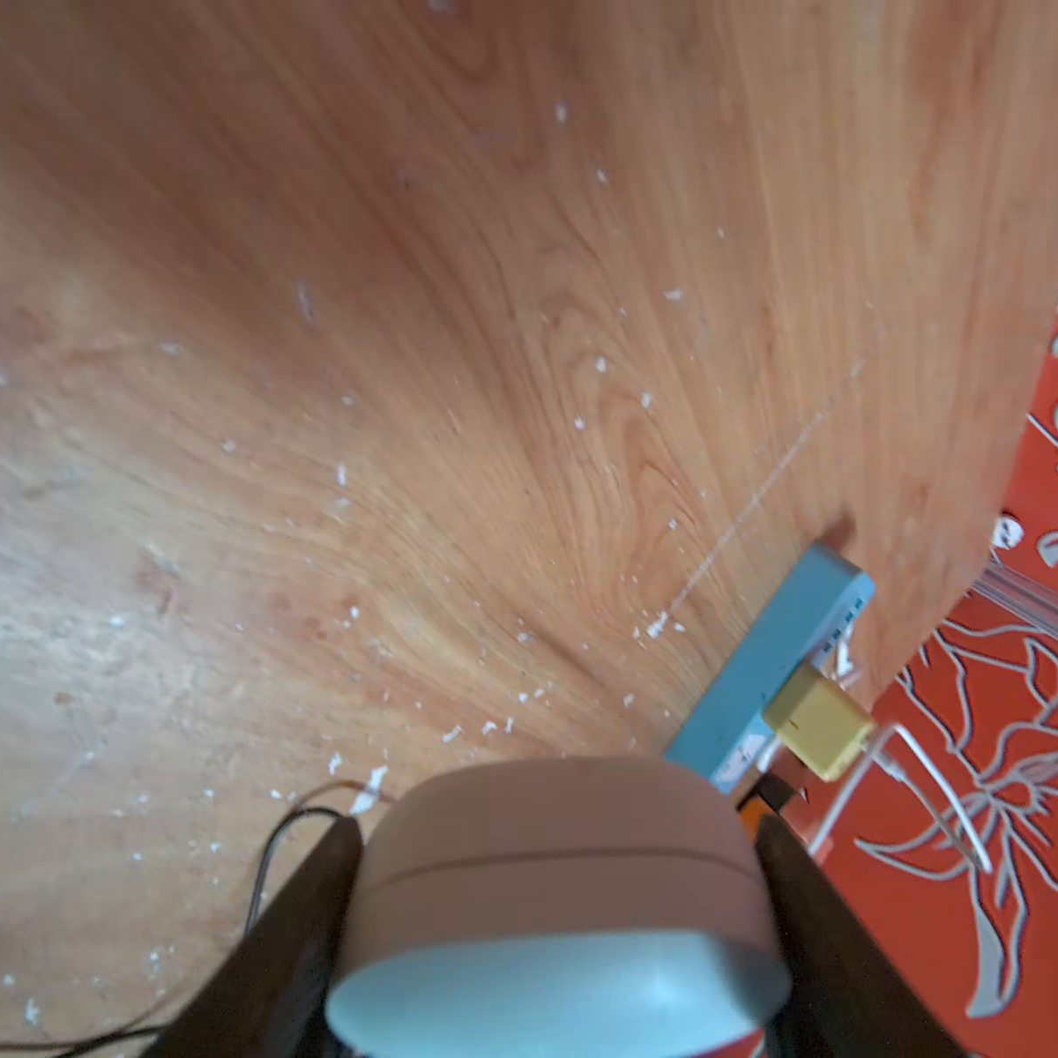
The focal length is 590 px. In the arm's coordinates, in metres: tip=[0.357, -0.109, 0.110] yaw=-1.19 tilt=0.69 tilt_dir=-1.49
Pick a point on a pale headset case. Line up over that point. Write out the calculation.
Pale headset case: pixel (561, 880)
Going straight down, the gripper lands at: (555, 847)
Gap right in the picture ≈ -0.010 m
Gap up in the picture ≈ 0.024 m (as if seen from straight overhead; perspective puts the point's pixel below the landing spot)
Picture right, in the arm's axes = (cos(yaw), sin(yaw)) = (cos(-1.19), sin(-1.19)) = (0.372, -0.928)
Picture up, in the arm's axes = (-sin(yaw), cos(yaw)) = (0.928, 0.372)
Move = gap right · picture right + gap up · picture up = -0.010 · (0.372, -0.928) + 0.024 · (0.928, 0.372) = (0.019, 0.018) m
Target = tip + move = (0.357, -0.109) + (0.019, 0.018) = (0.376, -0.091) m
Length of the move = √(0.019² + 0.018²) = 0.026 m
Lined up already (within 0.02 m)? 0.026 ≥ 0.02, so no
